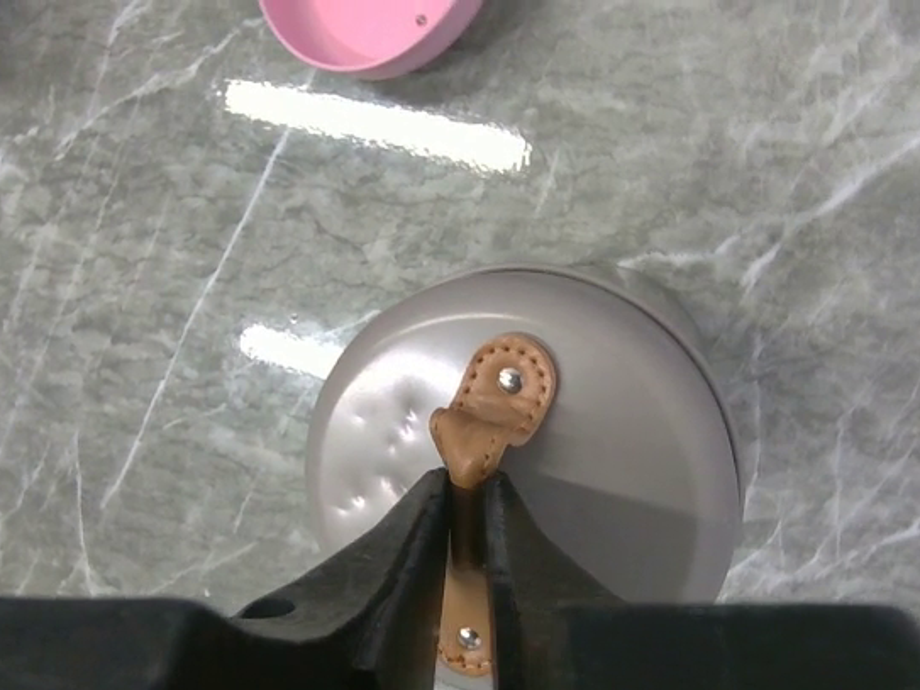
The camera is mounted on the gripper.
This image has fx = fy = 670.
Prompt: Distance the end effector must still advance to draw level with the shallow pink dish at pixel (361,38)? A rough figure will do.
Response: 22 cm.

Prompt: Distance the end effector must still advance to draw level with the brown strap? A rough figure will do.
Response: 1 cm.

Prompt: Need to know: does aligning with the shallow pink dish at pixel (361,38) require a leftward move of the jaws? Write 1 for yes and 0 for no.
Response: 1

